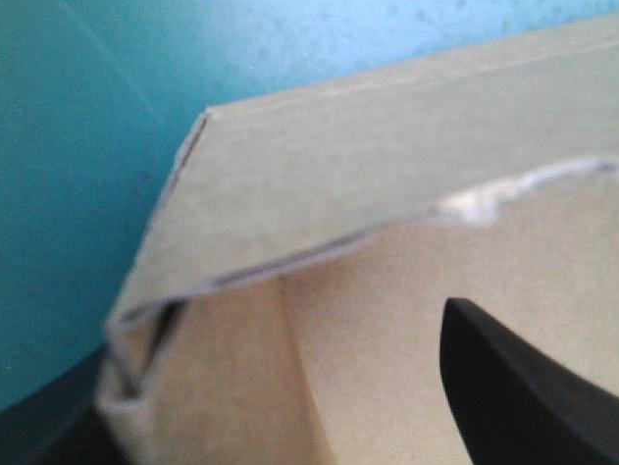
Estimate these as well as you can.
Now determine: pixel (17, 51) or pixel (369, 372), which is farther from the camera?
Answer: Pixel (369, 372).
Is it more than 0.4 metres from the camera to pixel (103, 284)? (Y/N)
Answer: N.
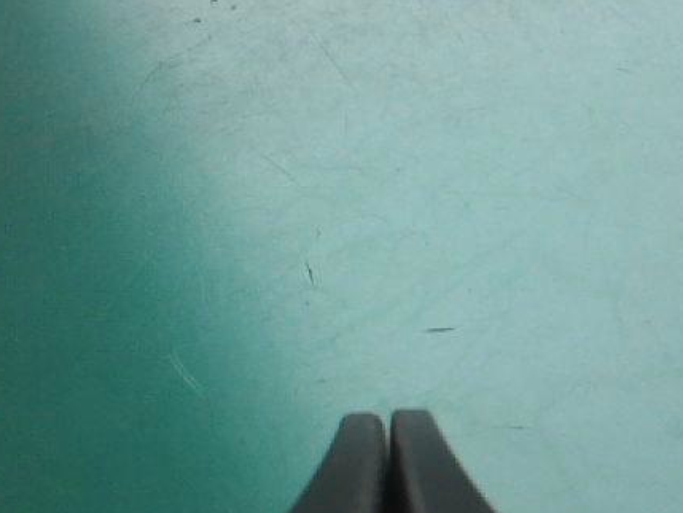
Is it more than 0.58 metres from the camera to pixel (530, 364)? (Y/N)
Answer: N.
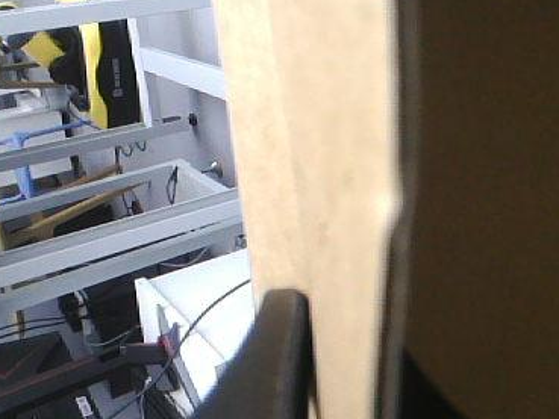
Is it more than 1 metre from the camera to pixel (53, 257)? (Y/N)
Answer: Y.
